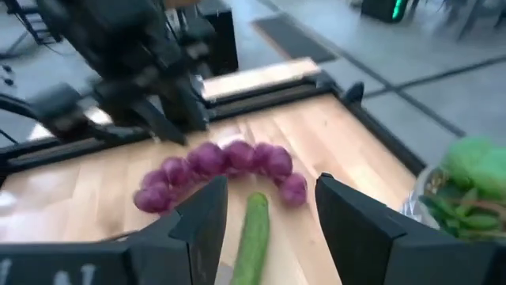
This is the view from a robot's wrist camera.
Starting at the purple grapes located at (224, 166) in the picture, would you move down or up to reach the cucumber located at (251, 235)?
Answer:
Down.
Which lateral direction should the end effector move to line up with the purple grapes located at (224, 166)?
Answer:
Left.
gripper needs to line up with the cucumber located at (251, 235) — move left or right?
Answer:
Left.
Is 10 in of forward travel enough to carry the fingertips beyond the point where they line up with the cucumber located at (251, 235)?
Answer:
Yes.
